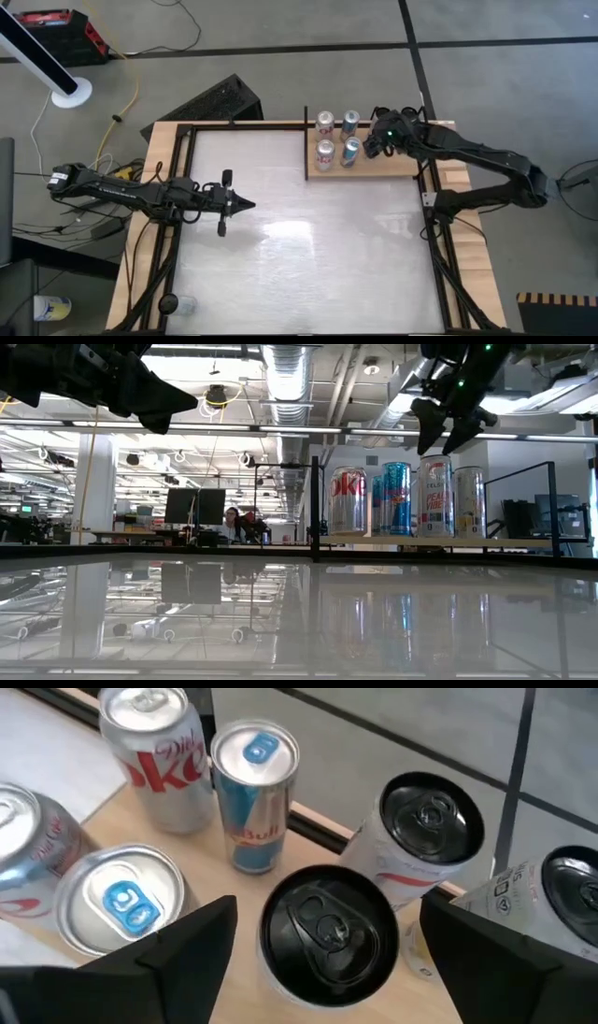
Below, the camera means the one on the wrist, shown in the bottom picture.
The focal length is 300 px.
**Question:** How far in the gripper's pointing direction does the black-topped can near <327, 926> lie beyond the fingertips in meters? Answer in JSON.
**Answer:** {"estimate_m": 0.007}

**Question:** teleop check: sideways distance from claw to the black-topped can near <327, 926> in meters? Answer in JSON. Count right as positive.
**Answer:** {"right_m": -0.001}

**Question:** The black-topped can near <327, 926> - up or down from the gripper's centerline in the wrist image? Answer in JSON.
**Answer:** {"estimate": "down"}

